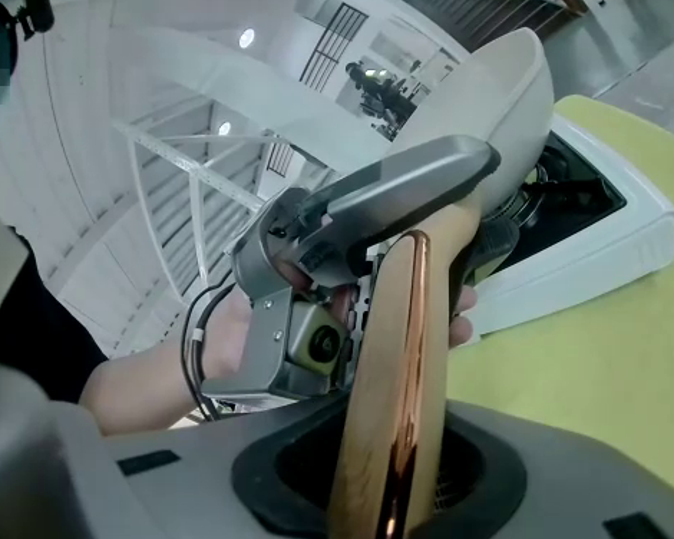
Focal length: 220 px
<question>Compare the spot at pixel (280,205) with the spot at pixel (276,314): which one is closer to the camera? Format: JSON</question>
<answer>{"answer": "spot at pixel (276,314)"}</answer>
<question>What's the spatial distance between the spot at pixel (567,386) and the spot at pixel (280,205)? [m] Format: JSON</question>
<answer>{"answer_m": 0.280}</answer>
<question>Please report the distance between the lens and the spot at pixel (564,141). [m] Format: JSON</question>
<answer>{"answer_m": 0.134}</answer>
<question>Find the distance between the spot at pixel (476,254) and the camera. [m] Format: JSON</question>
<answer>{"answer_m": 0.111}</answer>
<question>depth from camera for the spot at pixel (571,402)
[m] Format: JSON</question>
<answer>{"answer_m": 0.098}</answer>
